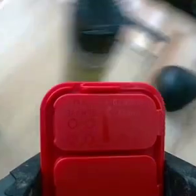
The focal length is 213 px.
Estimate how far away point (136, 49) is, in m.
0.472
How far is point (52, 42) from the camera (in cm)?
44.7
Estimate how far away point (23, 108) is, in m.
0.383
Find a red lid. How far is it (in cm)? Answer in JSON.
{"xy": [101, 124], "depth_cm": 7.8}
